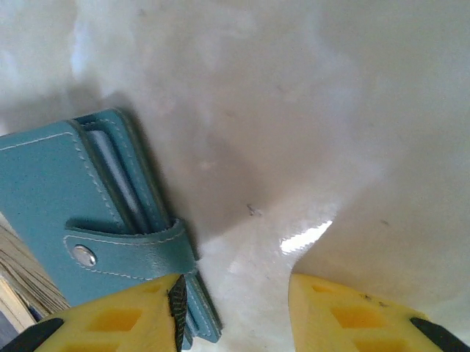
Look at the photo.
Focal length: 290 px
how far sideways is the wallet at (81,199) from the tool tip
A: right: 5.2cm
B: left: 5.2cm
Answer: B
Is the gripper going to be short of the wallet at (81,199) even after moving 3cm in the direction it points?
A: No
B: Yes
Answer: A
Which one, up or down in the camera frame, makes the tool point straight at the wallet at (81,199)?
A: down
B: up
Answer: B
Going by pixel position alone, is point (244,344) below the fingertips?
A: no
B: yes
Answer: B
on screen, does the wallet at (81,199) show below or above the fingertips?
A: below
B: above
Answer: B
